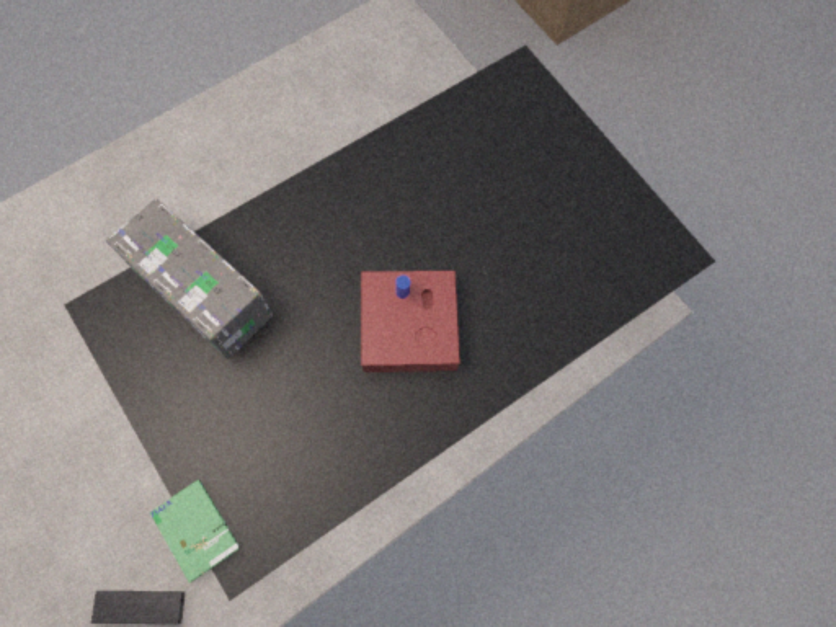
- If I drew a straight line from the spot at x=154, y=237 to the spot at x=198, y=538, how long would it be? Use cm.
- 26.9 cm.
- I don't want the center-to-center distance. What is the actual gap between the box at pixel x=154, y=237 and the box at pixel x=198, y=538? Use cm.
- 11.3 cm.
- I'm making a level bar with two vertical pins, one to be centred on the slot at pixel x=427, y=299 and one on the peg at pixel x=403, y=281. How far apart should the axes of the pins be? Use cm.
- 2.5 cm.
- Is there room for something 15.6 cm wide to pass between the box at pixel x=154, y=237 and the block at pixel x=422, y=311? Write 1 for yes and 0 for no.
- 0
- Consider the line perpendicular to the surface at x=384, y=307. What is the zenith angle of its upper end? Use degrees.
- 0°.
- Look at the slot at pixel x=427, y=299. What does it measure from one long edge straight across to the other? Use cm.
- 1.1 cm.
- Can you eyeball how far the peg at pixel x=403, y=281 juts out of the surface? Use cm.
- 2.7 cm.
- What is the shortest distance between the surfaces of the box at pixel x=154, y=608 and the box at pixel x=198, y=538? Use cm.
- 0.8 cm.
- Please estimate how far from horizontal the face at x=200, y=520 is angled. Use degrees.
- 0°.
